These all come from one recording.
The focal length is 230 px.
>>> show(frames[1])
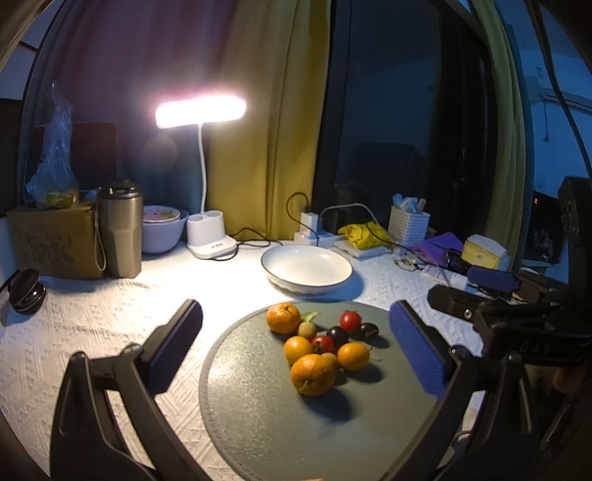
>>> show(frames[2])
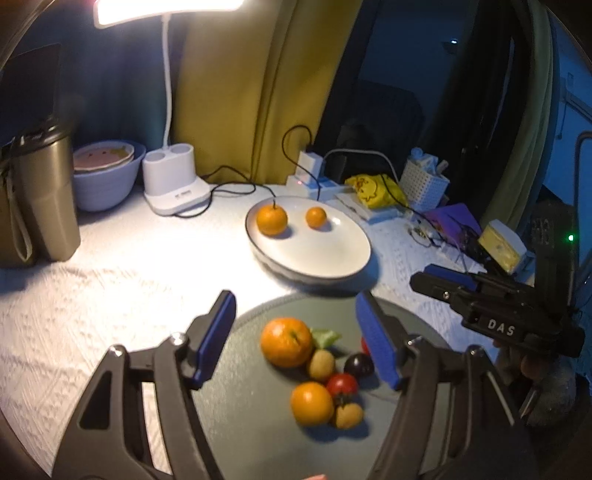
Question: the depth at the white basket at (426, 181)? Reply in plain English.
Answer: 18.0 inches from the camera.

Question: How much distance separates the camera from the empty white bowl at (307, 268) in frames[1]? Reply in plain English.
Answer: Depth: 18.3 inches.

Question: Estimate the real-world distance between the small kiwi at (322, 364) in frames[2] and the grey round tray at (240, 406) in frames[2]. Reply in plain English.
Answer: I get 2.9 inches.

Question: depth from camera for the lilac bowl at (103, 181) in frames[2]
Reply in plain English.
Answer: Roughly 8.3 inches from the viewpoint.

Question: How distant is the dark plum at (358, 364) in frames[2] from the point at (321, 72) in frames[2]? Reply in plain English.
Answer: roughly 16.1 inches

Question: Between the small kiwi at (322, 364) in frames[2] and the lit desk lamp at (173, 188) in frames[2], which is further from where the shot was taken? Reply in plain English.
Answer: It would be the lit desk lamp.

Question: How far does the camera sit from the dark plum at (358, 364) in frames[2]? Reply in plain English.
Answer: 6.6 inches, roughly.

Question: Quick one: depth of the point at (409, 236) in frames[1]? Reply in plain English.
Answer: Its depth is about 23.8 inches.

